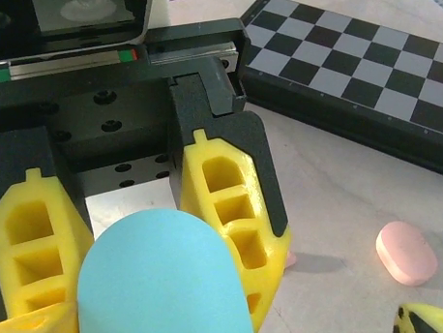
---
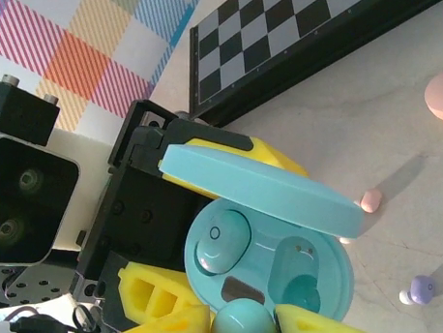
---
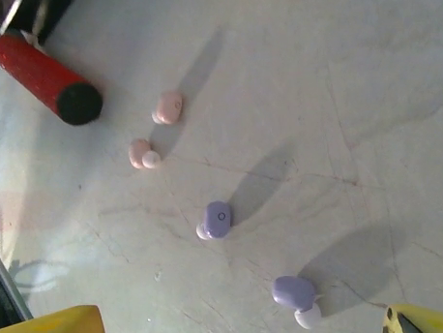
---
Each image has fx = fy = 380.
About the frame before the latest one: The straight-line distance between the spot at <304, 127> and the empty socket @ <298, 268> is 0.33 metres.
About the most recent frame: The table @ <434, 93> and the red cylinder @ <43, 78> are 0.31 metres apart.
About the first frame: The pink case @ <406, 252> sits 0.33 metres from the camera.
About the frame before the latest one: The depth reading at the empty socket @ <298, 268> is 0.11 metres.
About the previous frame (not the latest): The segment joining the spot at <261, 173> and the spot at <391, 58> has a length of 0.36 metres.
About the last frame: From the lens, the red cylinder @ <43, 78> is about 0.34 metres away.
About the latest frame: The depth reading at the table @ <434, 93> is 0.15 metres.
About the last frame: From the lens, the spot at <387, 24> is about 0.16 metres away.
